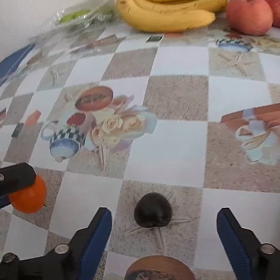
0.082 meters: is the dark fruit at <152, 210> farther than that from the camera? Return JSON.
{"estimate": true}

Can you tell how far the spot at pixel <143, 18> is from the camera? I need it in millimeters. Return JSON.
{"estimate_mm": 260}

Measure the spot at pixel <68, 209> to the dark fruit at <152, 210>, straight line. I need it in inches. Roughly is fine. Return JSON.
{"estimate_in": 3}

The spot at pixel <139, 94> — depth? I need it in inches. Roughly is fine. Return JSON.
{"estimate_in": 8}

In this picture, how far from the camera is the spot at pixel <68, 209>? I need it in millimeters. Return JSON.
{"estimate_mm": 158}

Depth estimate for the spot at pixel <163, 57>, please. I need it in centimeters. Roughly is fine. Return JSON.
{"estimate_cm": 23}

